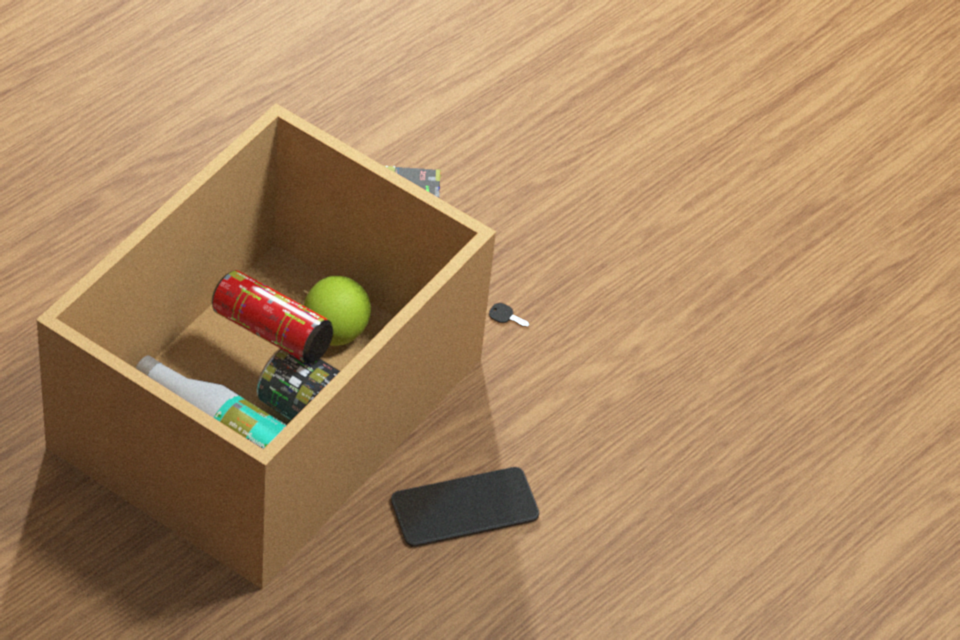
What's the length of the vector from the point at [308, 598] to the key at [504, 314] (meters)? Roughly is fine. Digits only.
0.5
How much distance lies between the can at [272, 316] and the phone at [464, 506], point to point (meters)? Roughly is fine. Digits only.
0.3
From the viewpoint of this shot, is the phone at [464, 506] under 6.7 m away?
yes
Estimate the camera's range to the key at [504, 314]. [meters] Roughly is fine. Digits only.
3.3
the can at [272, 316] further than 1 m from cam
yes
what depth is the point at [83, 418] at
[meters] Roughly is fine. Digits only.
3.0
